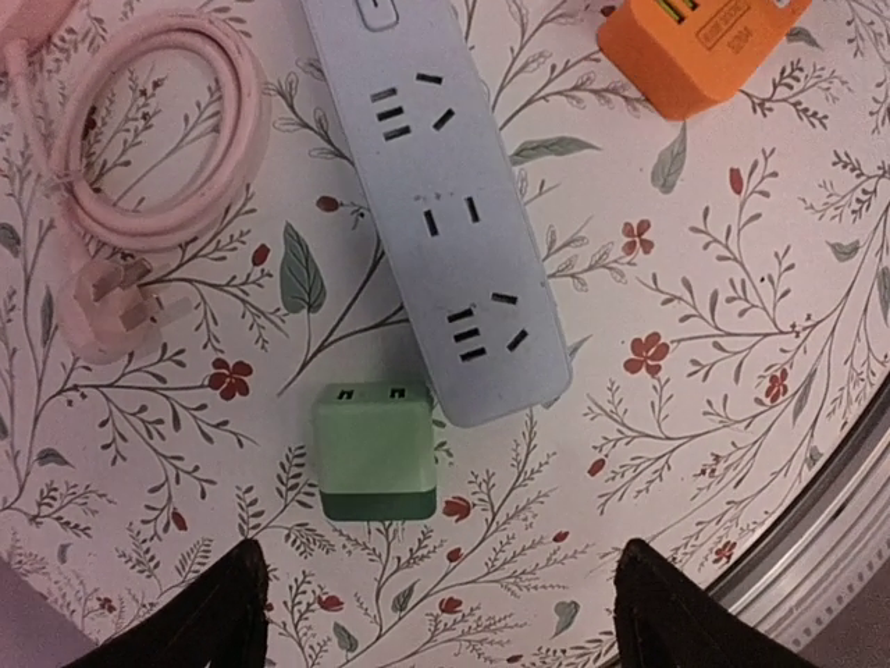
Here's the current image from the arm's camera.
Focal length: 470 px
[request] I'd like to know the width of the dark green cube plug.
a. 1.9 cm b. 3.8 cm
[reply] b
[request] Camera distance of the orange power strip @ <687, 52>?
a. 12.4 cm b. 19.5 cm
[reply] a
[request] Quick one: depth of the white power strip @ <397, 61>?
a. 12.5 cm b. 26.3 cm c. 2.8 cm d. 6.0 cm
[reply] a
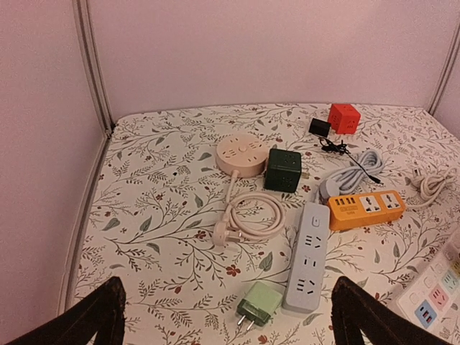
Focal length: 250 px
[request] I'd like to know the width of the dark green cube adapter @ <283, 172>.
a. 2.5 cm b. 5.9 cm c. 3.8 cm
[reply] b
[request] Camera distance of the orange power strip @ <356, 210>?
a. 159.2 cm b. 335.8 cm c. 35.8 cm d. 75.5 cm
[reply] c
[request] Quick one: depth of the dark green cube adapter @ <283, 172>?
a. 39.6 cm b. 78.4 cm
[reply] a
